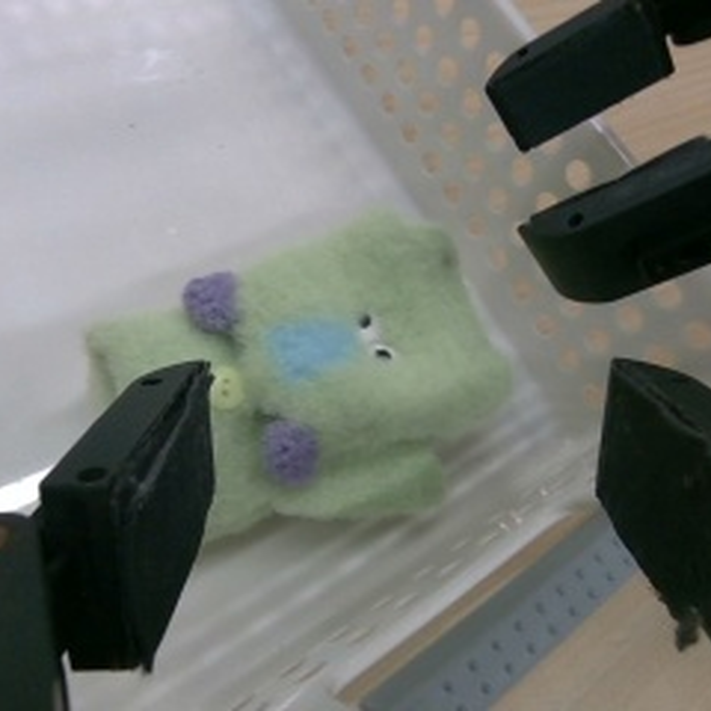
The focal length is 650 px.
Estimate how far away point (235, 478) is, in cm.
16.0
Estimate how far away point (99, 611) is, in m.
0.07
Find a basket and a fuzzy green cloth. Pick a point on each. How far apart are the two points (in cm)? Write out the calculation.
Basket: pixel (10, 158), depth ≈ 21.6 cm
Fuzzy green cloth: pixel (342, 345), depth ≈ 17.3 cm
Difference across the image ≈ 13.0 cm
Depth difference = 21.6 - 17.3 = 4.3 cm
Distance = sqrt(difference across the image^2 + depth difference^2) = sqrt(13.0^2 + 4.3^2) = 13.7 cm
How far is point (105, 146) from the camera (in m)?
0.23
